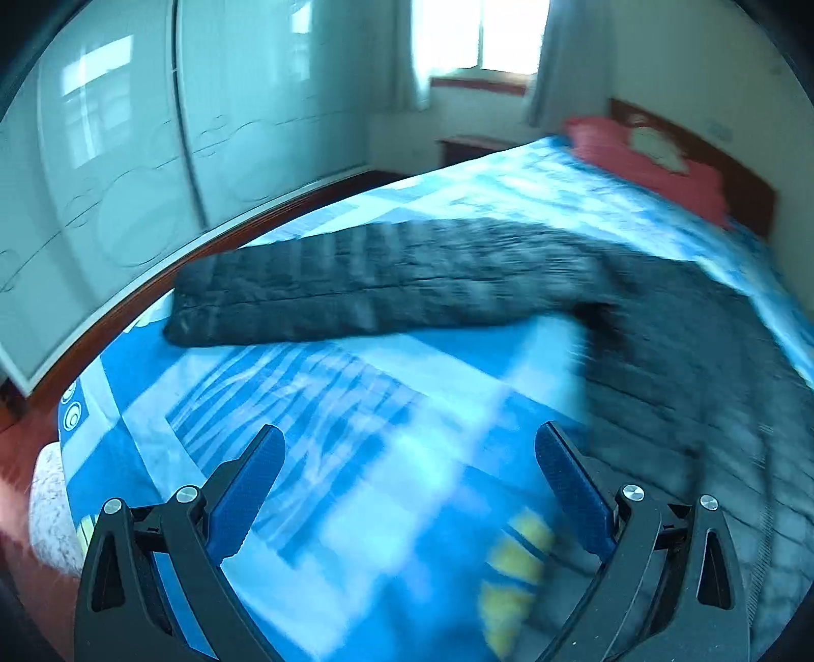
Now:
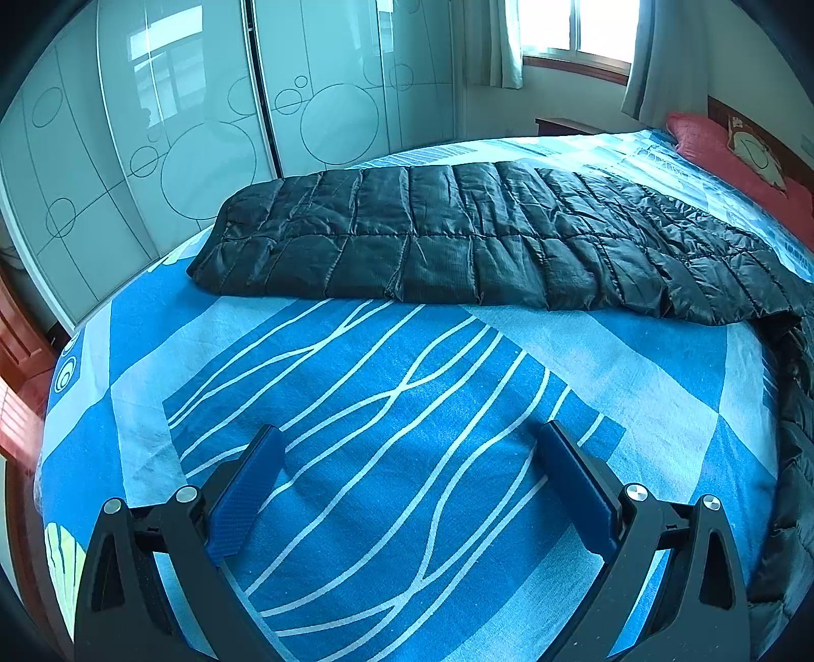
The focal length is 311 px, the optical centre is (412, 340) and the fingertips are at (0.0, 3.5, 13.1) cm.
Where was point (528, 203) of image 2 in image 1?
[380, 261]
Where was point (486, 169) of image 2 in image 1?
[353, 236]
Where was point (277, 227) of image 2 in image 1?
[217, 296]
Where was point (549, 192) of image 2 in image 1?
[397, 249]
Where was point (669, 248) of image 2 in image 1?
[482, 274]
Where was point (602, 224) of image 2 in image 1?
[428, 270]
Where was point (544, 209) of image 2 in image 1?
[387, 266]
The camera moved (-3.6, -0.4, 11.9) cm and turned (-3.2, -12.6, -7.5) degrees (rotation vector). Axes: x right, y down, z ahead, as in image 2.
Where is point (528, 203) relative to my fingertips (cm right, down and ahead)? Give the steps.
Same point in image 1: (380, 261)
Lens distortion: too large to triangulate
Depth ~ 19.2 cm
Right of the camera ~ 8.2 cm
Down from the camera ~ -9.6 cm
Offset = (right, down, depth) - fingertips = (8.2, -9.6, 19.2) - (0.0, 3.5, 13.1) = (8.2, -13.1, 6.1) cm
Between the fingers? no
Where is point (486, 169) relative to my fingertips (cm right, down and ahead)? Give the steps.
Same point in image 1: (353, 236)
Lens distortion: too large to triangulate
Depth ~ 23.0 cm
Right of the camera ~ 6.3 cm
Down from the camera ~ -14.5 cm
Offset = (right, down, depth) - fingertips = (6.3, -14.5, 23.0) - (0.0, 3.5, 13.1) = (6.3, -18.0, 9.9) cm
Between the fingers? no
